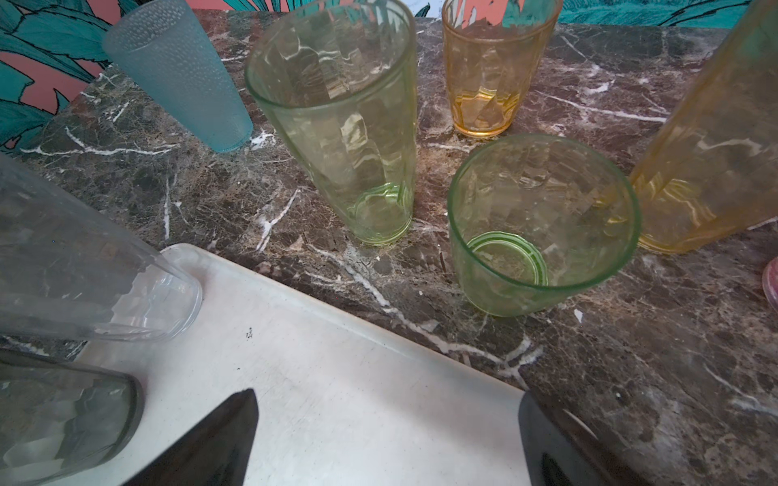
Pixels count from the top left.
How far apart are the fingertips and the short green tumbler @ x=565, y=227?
14.9 cm
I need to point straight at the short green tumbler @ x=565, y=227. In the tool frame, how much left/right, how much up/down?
Right 11.1 cm, up 2.4 cm
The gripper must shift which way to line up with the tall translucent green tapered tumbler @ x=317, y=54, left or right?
Left
